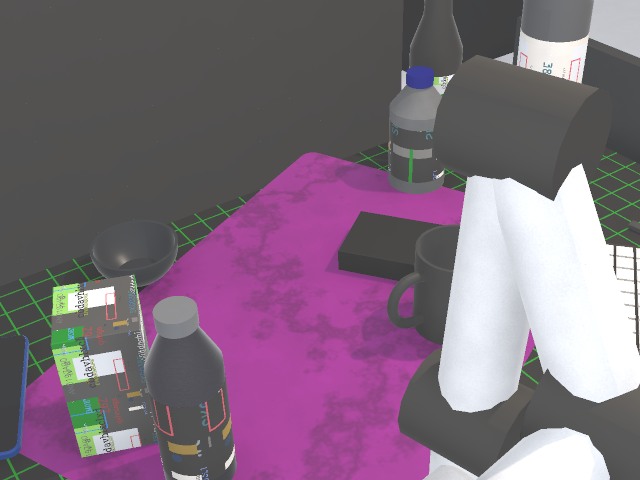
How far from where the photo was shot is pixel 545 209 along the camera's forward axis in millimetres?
389

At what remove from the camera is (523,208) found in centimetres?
39.3

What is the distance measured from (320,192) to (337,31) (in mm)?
371

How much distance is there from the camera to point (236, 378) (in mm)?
769

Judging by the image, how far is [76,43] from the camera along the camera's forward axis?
1.068 meters

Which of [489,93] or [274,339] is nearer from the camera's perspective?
[489,93]

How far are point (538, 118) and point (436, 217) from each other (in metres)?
0.587

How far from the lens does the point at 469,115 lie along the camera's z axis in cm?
39.6

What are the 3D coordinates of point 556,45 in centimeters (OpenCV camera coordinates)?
(26.2, -21.5, 97.4)

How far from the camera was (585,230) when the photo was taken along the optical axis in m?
0.390

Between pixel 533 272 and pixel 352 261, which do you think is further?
pixel 352 261

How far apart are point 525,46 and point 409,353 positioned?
413mm

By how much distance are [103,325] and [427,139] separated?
1.497ft

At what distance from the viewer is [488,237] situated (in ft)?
1.374

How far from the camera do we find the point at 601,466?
38.1cm

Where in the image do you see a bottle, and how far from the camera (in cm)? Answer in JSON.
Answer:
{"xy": [189, 396], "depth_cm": 60.5}

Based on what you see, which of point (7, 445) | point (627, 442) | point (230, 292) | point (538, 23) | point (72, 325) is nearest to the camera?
point (627, 442)

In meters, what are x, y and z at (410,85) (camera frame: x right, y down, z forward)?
(0.098, -0.167, 0.951)
